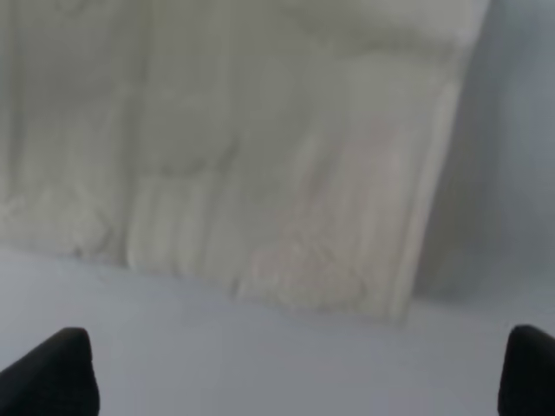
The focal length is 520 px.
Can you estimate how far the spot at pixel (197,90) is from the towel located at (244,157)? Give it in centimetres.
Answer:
2.8 centimetres.
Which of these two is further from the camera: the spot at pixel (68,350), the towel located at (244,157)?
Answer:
The towel located at (244,157).
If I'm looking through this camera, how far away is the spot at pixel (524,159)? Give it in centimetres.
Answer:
17.4 centimetres.
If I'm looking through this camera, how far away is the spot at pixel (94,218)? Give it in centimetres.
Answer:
20.4 centimetres.
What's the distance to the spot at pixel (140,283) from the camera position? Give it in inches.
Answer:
8.3 inches.
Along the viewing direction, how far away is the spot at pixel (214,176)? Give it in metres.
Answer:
0.191 metres.
